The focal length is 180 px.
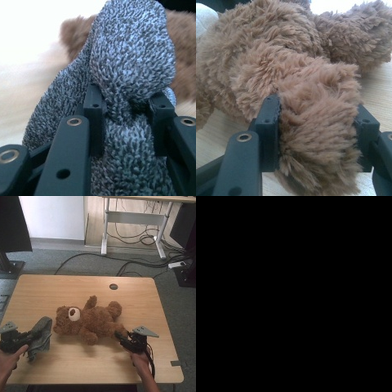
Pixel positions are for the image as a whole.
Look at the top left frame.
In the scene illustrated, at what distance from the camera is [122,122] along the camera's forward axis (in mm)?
86

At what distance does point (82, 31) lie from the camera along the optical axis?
24.6 cm

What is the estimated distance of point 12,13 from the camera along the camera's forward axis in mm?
343

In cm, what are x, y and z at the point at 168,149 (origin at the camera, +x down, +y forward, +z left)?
(2.3, 7.6, -3.1)

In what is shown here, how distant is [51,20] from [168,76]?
0.342m

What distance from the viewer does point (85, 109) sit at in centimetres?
8.2

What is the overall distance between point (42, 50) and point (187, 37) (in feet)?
0.793

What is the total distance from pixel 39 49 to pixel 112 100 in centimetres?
25.1

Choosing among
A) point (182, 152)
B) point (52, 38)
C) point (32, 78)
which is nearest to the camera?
point (182, 152)

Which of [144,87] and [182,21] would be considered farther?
[182,21]

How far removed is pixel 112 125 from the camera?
8.6cm

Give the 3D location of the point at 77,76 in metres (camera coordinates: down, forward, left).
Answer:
(-0.014, 0.119, 0.014)

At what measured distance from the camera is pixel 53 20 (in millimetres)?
369

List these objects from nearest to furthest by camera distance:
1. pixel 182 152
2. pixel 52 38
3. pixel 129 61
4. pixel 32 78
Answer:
pixel 182 152 → pixel 129 61 → pixel 32 78 → pixel 52 38

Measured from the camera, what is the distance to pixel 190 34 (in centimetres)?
28.0

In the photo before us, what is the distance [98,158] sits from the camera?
8.6 cm

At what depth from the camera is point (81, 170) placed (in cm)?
5.1

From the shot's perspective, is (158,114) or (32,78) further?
(32,78)

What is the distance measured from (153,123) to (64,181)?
0.049 meters

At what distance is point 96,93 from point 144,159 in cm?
3.9

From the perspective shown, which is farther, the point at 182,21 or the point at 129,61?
the point at 182,21

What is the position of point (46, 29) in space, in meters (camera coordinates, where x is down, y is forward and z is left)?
(-0.130, 0.342, 0.097)

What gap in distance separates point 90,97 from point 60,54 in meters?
0.237
